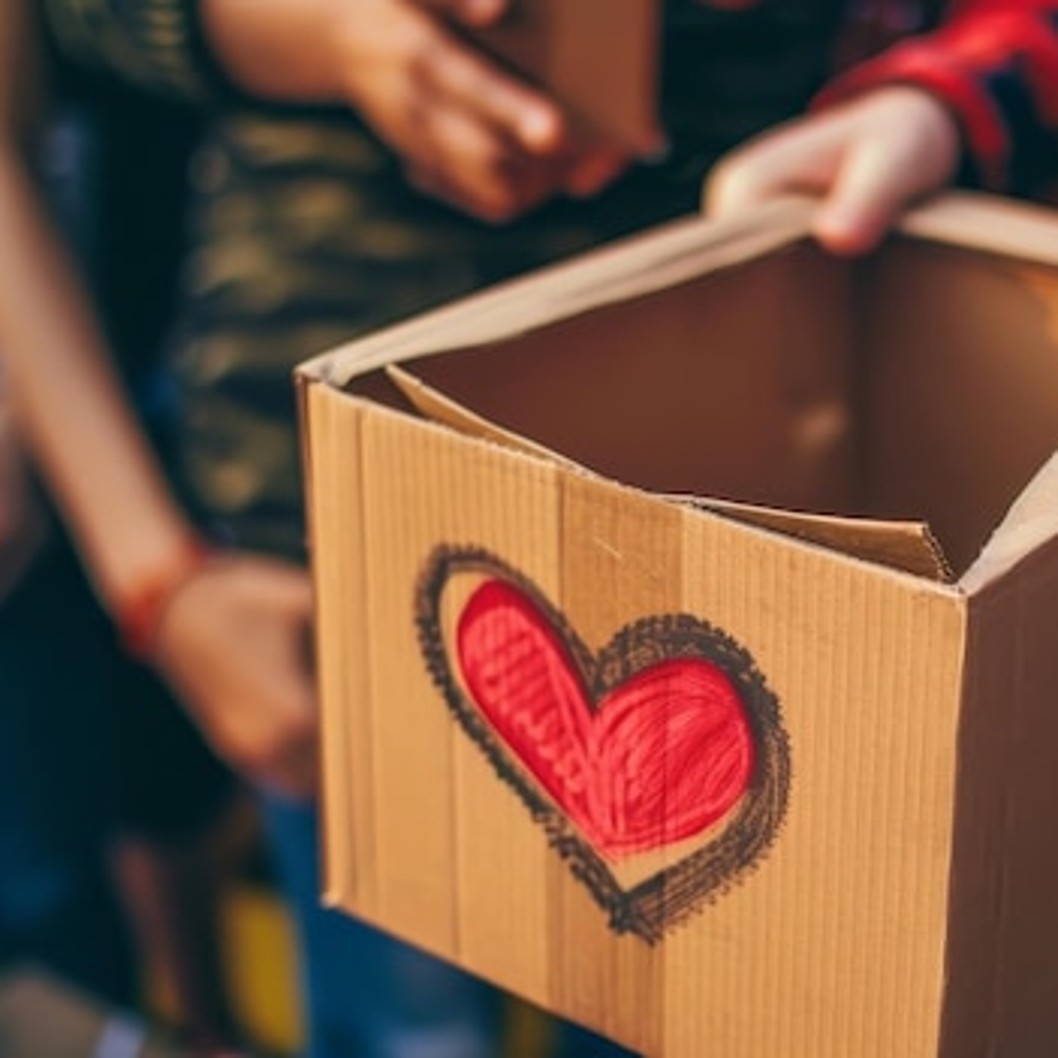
(1) ok so the orange bracelet and the box flap at (812, 529), which one is further away from the camera in this shot
[A] the orange bracelet
[B] the box flap
Solution: [A]
